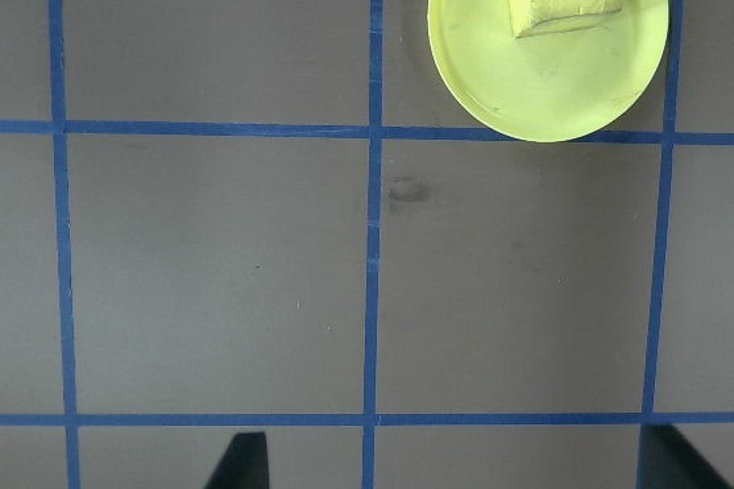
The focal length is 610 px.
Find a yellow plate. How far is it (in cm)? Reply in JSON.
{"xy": [546, 88], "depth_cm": 48.3}
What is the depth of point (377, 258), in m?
0.499
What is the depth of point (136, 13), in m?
0.465
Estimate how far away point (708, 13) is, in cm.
48.8
